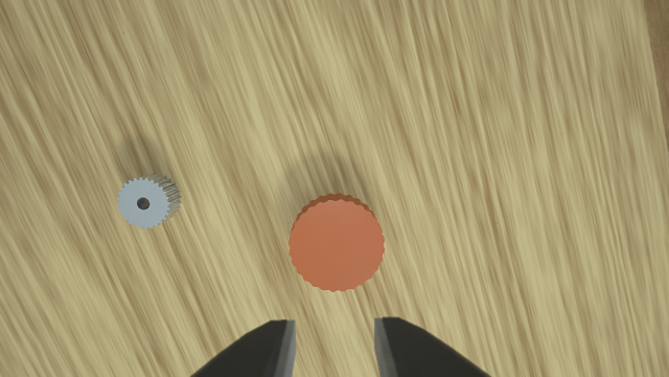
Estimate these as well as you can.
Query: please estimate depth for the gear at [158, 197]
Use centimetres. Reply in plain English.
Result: The range from the camera to the gear at [158, 197] is 20.9 centimetres.
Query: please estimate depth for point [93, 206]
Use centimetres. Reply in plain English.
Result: The range from the camera to point [93, 206] is 22.7 centimetres.
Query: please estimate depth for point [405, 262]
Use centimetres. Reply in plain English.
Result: The range from the camera to point [405, 262] is 23.7 centimetres.
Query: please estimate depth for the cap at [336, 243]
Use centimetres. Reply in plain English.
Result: The range from the camera to the cap at [336, 243] is 21.3 centimetres.
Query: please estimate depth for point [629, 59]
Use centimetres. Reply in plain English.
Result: The range from the camera to point [629, 59] is 21.7 centimetres.
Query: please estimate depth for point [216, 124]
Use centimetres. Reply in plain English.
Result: The range from the camera to point [216, 124] is 21.9 centimetres.
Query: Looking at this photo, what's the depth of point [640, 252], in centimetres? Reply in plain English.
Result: The range from the camera to point [640, 252] is 23.8 centimetres.
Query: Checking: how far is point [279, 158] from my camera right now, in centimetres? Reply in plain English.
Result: Seen from the camera, point [279, 158] lies at a depth of 22.4 centimetres.
